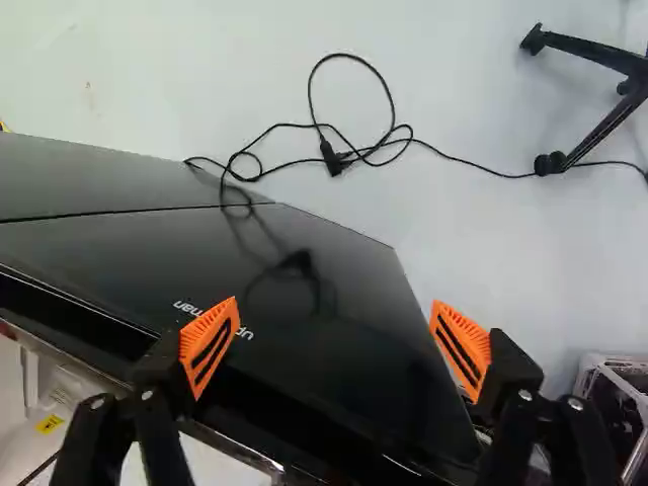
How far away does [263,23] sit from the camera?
0.815 metres

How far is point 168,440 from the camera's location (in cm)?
8.7

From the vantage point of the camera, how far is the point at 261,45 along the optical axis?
0.830 meters

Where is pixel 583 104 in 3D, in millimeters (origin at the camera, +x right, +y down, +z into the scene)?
(798, -475, 740)

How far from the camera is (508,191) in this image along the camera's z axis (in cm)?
82.4

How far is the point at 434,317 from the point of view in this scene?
0.581ft

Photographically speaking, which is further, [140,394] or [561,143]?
[561,143]

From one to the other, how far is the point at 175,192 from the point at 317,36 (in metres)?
0.726

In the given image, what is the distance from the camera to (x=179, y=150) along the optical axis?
3.118 ft

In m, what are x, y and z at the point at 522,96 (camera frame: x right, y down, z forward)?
(0.608, -0.504, 0.759)

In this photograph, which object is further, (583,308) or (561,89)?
(583,308)

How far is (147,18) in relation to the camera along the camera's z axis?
86.0cm

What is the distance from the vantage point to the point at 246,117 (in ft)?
2.919

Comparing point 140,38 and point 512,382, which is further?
point 140,38

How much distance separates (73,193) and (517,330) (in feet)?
4.167

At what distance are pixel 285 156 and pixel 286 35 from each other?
393 millimetres

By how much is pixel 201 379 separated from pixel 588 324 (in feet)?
4.200
